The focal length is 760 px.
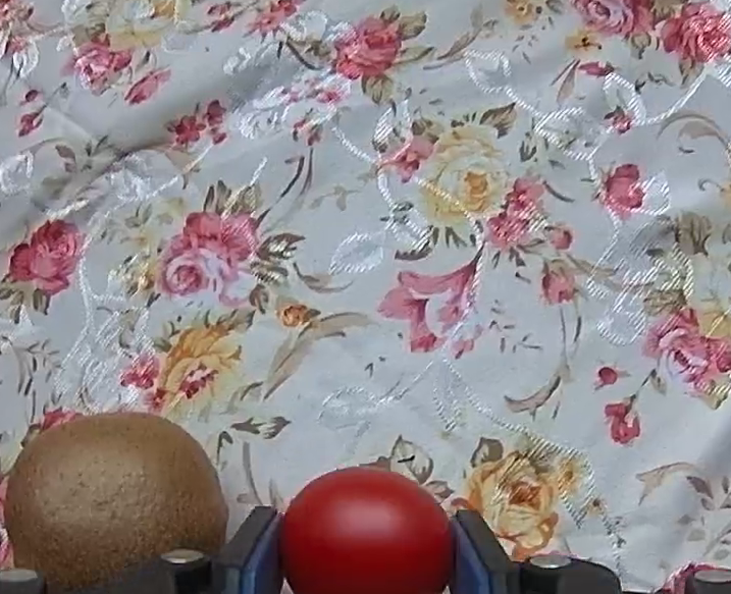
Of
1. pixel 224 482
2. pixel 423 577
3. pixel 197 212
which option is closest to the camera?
pixel 423 577

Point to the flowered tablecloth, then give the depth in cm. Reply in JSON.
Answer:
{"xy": [557, 131], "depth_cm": 21.1}

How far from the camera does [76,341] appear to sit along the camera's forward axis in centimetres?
20.4

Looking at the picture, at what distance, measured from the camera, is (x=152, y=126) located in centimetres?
21.8

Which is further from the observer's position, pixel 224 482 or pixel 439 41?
pixel 439 41

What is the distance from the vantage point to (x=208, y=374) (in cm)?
19.8

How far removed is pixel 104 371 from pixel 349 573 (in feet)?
0.362

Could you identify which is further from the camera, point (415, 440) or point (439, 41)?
point (439, 41)

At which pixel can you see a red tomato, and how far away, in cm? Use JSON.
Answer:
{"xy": [366, 546], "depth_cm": 11.8}

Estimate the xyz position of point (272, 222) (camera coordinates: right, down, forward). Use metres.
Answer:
(-0.026, -0.021, 0.210)

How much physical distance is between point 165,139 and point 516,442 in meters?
0.133

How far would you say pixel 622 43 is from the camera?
22.1cm

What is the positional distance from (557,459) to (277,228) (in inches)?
3.82

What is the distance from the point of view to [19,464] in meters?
0.160

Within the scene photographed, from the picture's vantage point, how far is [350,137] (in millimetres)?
216

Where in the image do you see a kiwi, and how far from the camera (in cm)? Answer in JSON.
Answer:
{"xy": [112, 499], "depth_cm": 15.0}

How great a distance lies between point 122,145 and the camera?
0.218 metres

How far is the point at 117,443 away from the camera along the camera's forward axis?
0.158 metres

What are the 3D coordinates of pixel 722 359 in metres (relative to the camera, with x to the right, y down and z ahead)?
(0.097, 0.016, 0.190)

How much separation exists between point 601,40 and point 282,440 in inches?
6.07
